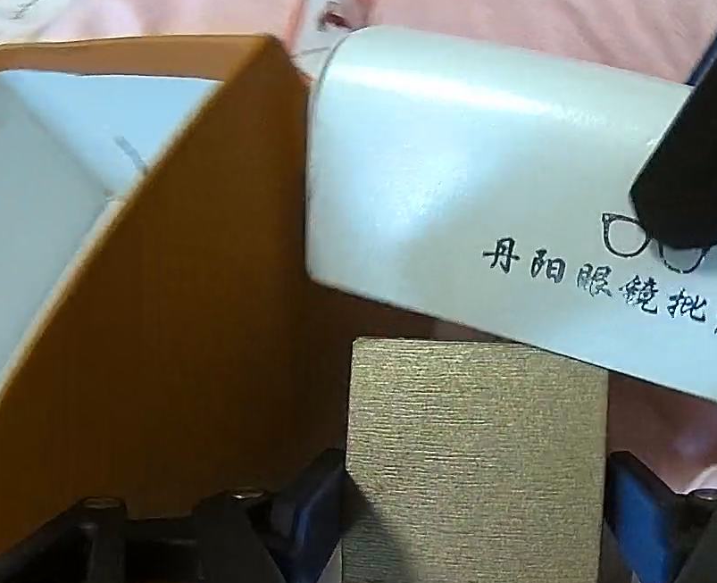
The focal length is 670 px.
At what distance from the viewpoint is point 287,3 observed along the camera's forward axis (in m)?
0.31

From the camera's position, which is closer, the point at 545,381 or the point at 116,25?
the point at 545,381

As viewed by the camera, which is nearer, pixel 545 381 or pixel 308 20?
pixel 545 381

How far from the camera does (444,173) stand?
13.6cm

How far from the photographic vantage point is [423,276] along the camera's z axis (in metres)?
0.15

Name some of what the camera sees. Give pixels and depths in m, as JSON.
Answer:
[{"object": "small gold-brown box", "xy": [476, 470], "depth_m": 0.134}]

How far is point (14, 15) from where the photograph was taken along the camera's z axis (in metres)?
0.45

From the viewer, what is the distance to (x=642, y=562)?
0.338ft

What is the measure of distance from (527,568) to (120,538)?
0.08 m

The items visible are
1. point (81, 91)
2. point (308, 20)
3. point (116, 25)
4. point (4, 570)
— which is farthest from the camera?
point (116, 25)

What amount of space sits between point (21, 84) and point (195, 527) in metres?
0.26

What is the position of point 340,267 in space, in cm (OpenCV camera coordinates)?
(-0.4, -0.6, 15.8)

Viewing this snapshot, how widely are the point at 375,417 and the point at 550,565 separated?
1.96 inches

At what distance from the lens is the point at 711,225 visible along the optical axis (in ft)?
0.34

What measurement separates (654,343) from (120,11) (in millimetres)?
354

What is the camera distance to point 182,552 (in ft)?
0.30

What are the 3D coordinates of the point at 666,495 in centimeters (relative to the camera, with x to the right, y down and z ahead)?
(5.3, 3.6, 10.4)

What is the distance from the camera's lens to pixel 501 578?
0.404ft
